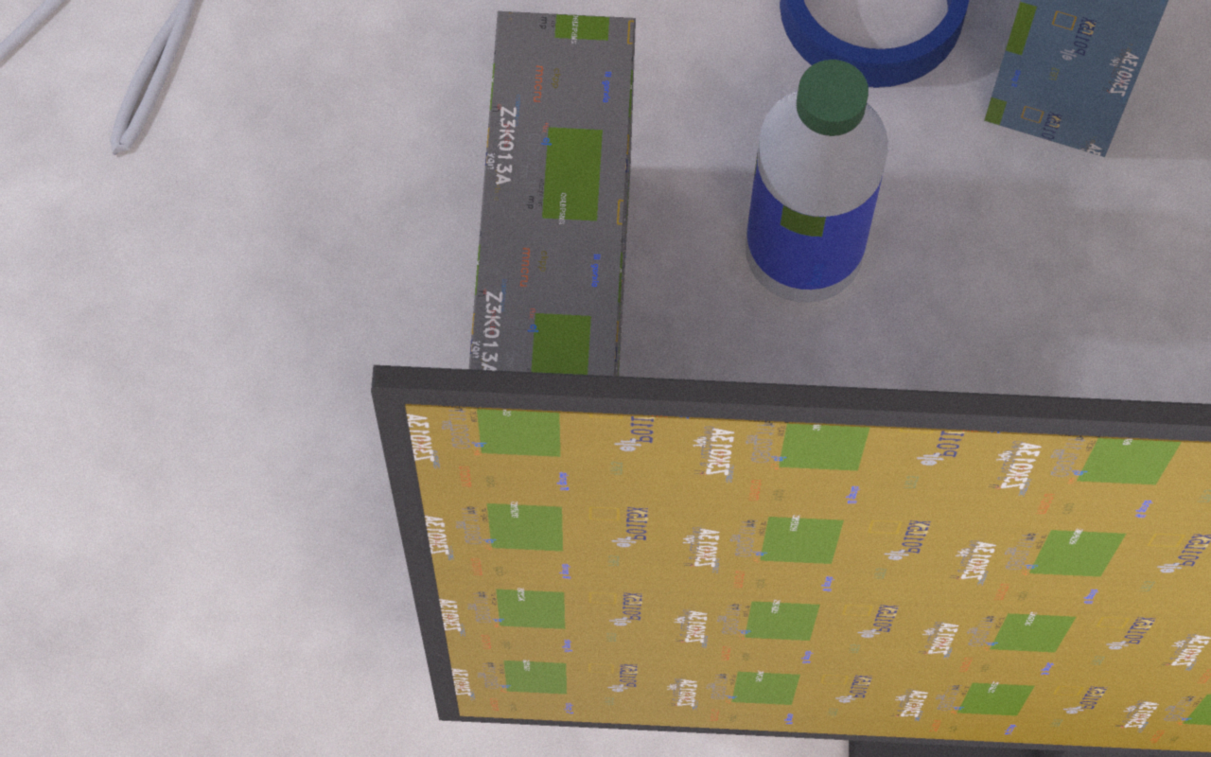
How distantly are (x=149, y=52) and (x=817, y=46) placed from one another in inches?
12.96

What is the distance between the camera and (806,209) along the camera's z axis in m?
1.134

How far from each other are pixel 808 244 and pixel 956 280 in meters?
0.101

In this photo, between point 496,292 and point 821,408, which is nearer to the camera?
point 821,408

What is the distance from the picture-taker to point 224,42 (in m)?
1.277

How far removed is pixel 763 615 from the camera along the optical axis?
0.873 meters

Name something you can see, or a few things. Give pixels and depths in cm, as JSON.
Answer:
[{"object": "bottle", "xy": [816, 184], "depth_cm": 111.8}]

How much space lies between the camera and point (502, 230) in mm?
1076

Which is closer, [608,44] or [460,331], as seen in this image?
[608,44]

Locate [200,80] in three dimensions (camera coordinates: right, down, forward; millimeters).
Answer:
(-200, -147, 1268)

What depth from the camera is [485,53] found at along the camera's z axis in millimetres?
1275

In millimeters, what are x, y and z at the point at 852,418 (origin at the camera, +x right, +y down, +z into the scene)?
(68, 11, 703)

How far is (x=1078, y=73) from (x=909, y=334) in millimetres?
145

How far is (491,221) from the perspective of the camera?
3.536 ft

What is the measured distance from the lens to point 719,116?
1263mm

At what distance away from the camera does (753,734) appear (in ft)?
3.355

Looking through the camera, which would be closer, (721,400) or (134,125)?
(721,400)

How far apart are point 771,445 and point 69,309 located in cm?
58.4
